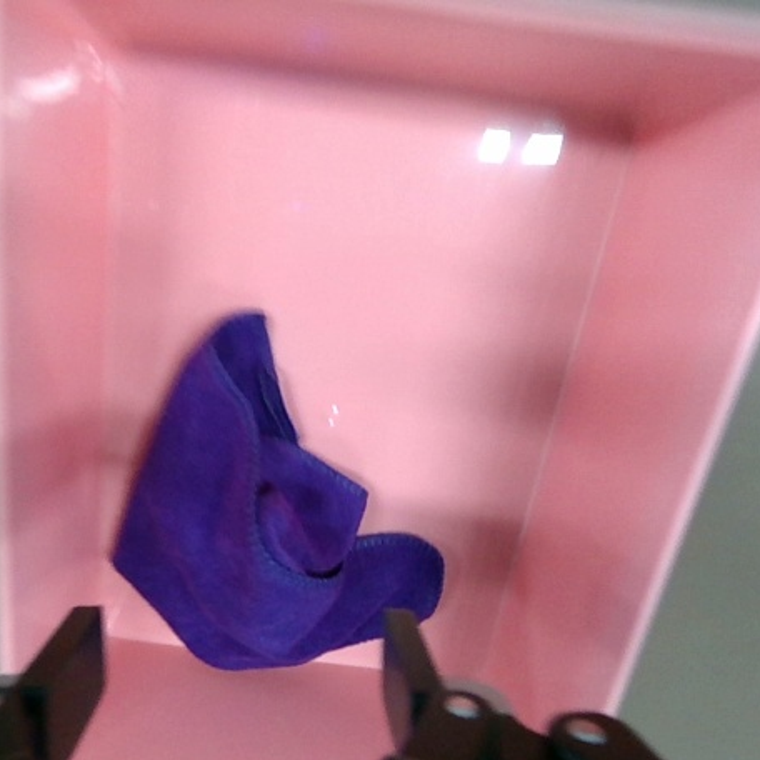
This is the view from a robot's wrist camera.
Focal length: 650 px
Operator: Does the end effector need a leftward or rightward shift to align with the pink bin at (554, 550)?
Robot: right
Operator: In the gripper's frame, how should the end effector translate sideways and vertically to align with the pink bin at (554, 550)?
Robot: Move the gripper 13.7 cm right and 2.7 cm down.
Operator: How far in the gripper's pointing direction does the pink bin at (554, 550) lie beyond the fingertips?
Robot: 13.7 cm in the pointing direction.
